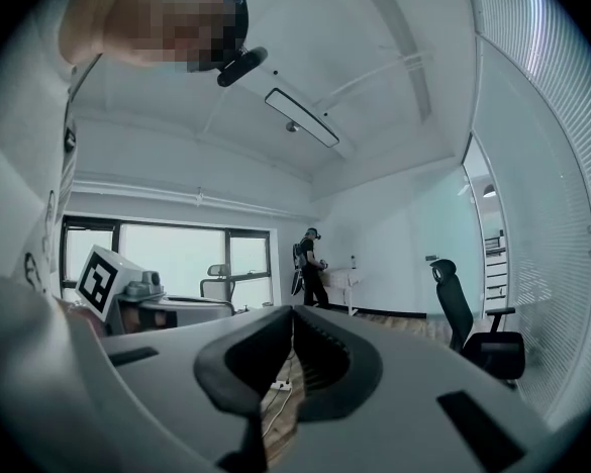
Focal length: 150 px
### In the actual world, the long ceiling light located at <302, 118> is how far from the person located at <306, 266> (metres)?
2.23

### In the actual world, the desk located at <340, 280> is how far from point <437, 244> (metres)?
1.69

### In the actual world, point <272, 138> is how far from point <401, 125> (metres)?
2.55

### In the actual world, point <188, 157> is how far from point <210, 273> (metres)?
1.79

